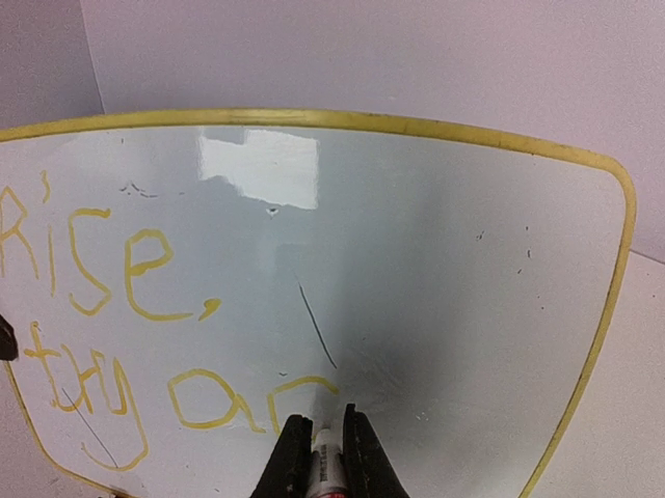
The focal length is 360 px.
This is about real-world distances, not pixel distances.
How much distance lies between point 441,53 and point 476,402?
1.258 feet

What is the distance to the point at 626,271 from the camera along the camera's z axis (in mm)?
342

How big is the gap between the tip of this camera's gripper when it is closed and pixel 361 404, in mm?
37

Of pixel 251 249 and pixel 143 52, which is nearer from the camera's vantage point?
pixel 251 249

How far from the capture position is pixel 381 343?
121 millimetres

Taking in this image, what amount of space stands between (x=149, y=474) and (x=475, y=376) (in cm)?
17.0

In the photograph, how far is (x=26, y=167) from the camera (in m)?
0.114

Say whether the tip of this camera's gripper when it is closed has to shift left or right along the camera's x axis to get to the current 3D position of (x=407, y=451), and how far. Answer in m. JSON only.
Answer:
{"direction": "right", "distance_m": 0.032}

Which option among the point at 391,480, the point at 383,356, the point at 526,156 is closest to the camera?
the point at 391,480

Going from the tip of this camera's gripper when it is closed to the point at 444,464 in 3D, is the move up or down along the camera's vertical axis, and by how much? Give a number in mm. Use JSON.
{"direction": "down", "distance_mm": 42}

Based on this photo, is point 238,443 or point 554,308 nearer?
point 554,308

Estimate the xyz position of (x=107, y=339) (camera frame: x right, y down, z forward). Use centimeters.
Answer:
(-9.3, 3.8, 13.0)

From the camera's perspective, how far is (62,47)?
0.492 meters

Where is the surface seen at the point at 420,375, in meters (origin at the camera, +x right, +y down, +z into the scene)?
(0.035, 0.046, 0.123)

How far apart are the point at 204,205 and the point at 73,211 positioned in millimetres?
60

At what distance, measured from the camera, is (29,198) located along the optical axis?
11.7 cm

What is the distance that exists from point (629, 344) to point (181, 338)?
15.76 inches

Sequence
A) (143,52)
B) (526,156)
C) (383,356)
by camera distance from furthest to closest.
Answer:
(143,52)
(383,356)
(526,156)

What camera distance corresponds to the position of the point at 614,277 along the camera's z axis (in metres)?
0.109

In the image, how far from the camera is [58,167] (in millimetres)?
113

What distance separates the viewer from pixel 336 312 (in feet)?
0.391

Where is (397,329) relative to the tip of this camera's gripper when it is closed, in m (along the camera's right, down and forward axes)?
(0.023, -0.024, 0.025)

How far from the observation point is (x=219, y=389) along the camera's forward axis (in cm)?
13.1

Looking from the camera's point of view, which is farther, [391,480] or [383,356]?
[383,356]

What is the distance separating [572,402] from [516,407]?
0.100 feet

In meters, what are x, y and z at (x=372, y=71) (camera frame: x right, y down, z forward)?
(0.060, -0.226, 0.410)

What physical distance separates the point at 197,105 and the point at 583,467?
2.258ft
